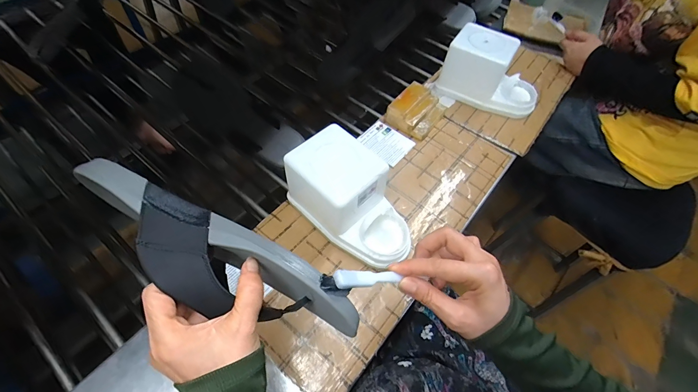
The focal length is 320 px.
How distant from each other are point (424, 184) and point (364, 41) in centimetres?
38.8

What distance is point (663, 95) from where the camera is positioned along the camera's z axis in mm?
657

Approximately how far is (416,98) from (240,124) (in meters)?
0.327

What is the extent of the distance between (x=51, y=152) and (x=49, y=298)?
17.21 inches

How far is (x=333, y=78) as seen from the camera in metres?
0.778

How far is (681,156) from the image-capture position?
2.166 feet

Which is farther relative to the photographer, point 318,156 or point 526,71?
point 526,71

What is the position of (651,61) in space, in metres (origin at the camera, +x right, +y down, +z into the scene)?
(0.604, -0.269, 0.643)

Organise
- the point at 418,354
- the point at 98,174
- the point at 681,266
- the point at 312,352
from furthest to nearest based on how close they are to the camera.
the point at 681,266 → the point at 418,354 → the point at 312,352 → the point at 98,174

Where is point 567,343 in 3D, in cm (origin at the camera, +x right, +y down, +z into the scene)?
(84.4, 57.1, 124.5)

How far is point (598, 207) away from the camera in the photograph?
0.773m

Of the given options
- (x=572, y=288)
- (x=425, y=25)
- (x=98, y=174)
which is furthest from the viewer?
(x=572, y=288)

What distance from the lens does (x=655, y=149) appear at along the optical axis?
2.205 ft

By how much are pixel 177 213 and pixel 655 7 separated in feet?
2.827

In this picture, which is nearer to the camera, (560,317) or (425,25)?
(425,25)

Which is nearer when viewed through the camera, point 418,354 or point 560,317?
point 418,354

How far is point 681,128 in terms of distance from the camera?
2.071 feet

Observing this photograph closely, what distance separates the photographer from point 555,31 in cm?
75.1

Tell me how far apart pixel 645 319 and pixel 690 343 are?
0.566 feet

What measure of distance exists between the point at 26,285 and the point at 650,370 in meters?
1.856

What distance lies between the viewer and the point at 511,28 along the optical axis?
33.24 inches

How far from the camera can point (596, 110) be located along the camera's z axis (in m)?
0.738

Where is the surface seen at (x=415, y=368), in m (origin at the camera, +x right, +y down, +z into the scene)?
(0.093, 0.241, 0.449)
